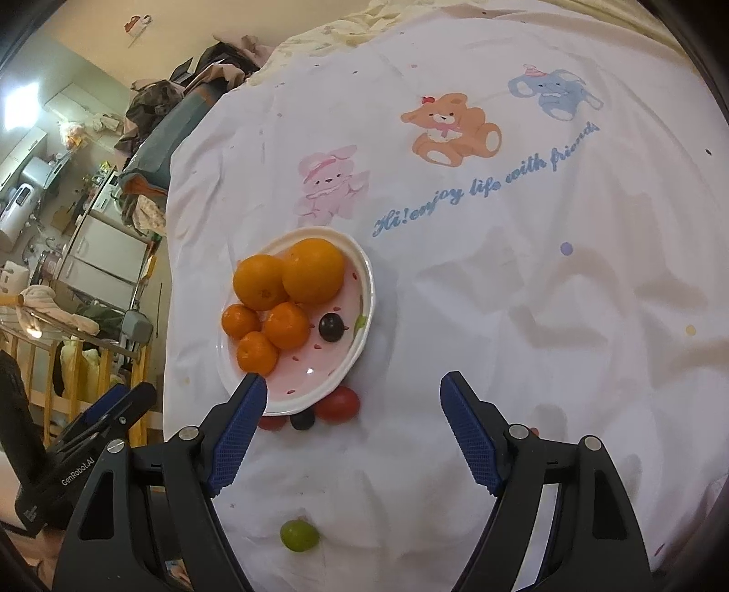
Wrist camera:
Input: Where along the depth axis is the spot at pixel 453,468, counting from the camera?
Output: 15.2 cm.
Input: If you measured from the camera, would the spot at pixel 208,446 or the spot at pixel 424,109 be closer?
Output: The spot at pixel 208,446.
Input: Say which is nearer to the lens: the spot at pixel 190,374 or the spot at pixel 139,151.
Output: The spot at pixel 190,374.
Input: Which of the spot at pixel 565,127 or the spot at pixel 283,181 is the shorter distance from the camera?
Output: The spot at pixel 565,127.
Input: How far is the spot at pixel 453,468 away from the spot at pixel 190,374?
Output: 30.6 cm.
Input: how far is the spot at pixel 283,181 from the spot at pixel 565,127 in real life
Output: 37.3 cm.
